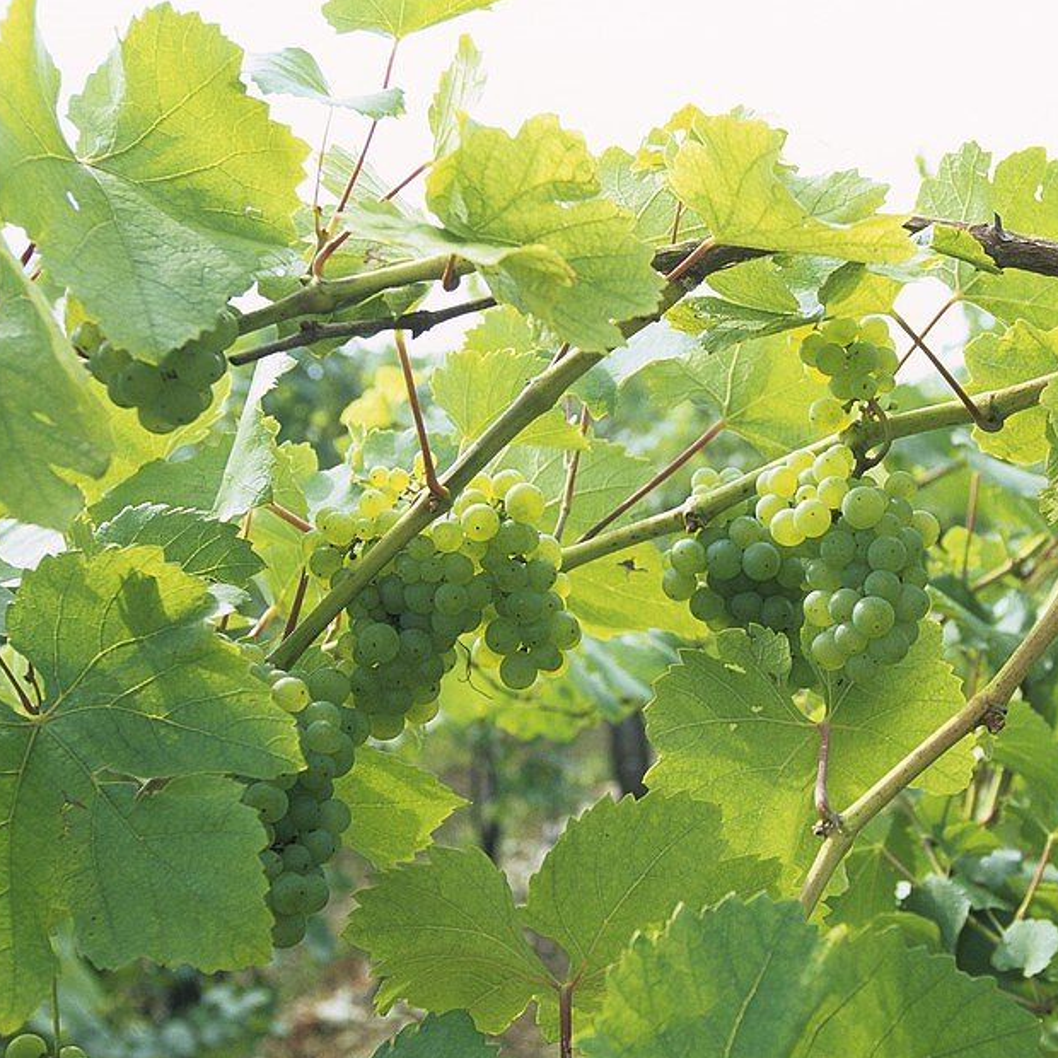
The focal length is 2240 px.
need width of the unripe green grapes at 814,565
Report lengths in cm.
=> approx. 8.5 cm
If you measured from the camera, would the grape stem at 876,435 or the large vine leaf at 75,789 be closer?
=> the large vine leaf
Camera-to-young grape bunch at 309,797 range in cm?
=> approx. 69.5 cm
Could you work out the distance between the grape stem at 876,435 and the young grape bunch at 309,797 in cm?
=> approx. 22.4 cm
